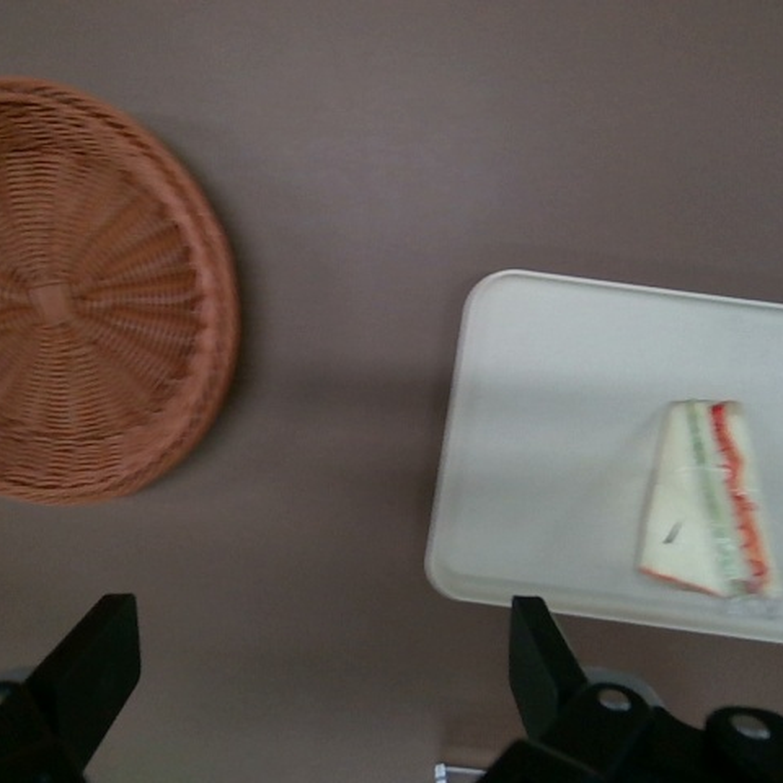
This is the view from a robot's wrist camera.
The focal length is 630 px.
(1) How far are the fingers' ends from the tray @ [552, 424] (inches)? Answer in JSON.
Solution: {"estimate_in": 14.0}
